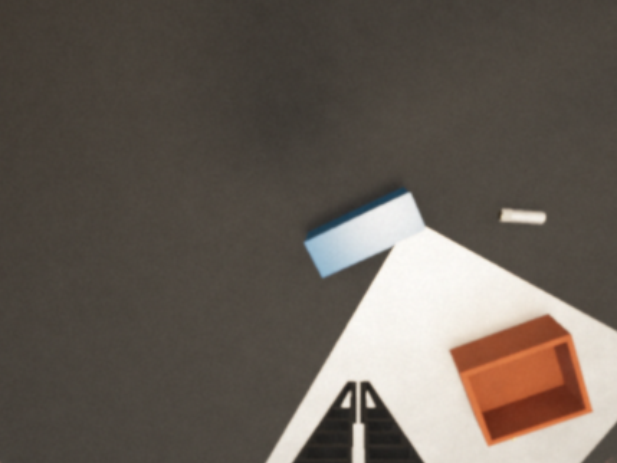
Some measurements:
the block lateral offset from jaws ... right by 7mm
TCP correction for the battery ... right by 189mm, up by 15mm
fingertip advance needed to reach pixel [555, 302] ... 355mm
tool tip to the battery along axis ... 337mm
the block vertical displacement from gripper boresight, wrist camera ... up by 4mm
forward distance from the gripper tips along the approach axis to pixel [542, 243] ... 353mm
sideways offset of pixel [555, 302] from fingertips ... right by 252mm
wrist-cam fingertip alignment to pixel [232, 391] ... left by 170mm, down by 228mm
